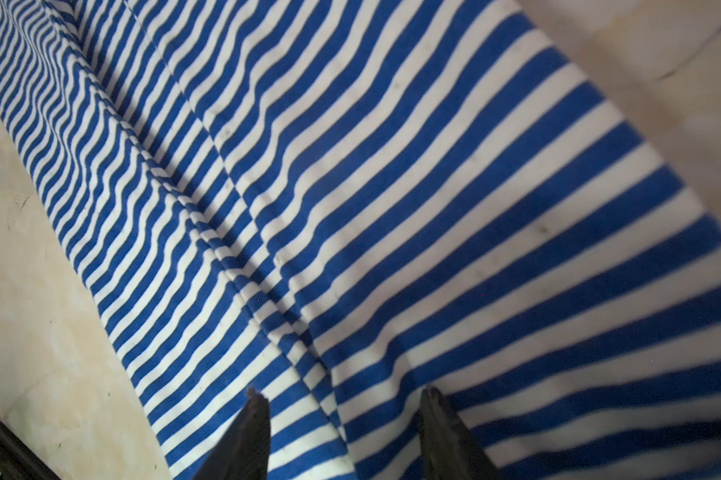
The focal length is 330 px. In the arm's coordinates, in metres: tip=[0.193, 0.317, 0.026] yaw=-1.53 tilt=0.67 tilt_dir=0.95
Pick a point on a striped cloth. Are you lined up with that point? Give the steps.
Striped cloth: pixel (358, 205)
Where the gripper would land if it went straight down: (360, 390)
Offset right in the picture ≈ -0.001 m
Offset up in the picture ≈ 0.054 m
Picture right, in the arm's axes = (cos(yaw), sin(yaw)) = (cos(-1.53), sin(-1.53)) = (0.041, -0.999)
Picture up, in the arm's axes = (-sin(yaw), cos(yaw)) = (0.999, 0.041)
Move = offset right × picture right + offset up × picture up = -0.001 × (0.041, -0.999) + 0.054 × (0.999, 0.041) = (0.054, 0.003) m
Target = tip + move = (0.193, 0.317) + (0.054, 0.003) = (0.247, 0.320) m
Length of the move = √(0.054² + 0.003²) = 0.054 m
Lined up (within 0.02 m)? 0.054 ≥ 0.02, so no
